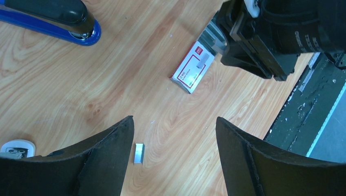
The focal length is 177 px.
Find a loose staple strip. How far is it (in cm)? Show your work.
Position in the image: (138, 153)
Edge pixels: (138, 163), (140, 143)
Size in pixels = sqrt((140 - 138)^2 + (163 - 143)^2) = 20 px
Real size: about 2.9 cm
Depth = focal length * real size / size in pixels = 177 * 2.9 / 20 = 25.7 cm
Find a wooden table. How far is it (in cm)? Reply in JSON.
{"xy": [81, 94], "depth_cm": 22.0}
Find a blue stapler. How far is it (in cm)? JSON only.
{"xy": [49, 18], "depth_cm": 15.5}
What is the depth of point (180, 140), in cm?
27.3
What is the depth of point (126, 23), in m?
0.231
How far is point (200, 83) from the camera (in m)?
0.276
